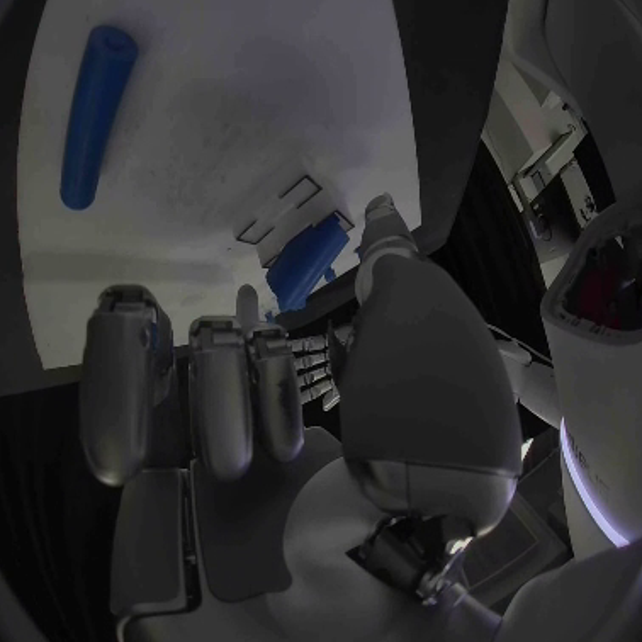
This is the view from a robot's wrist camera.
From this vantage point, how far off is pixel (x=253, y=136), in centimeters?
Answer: 8.7 cm
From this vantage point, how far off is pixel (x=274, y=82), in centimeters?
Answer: 6.8 cm
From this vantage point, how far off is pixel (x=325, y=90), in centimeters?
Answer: 8.0 cm
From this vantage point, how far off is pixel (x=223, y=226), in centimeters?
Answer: 13.4 cm
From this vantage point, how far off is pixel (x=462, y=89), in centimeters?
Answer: 10.3 cm
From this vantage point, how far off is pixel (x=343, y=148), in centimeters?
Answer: 11.9 cm
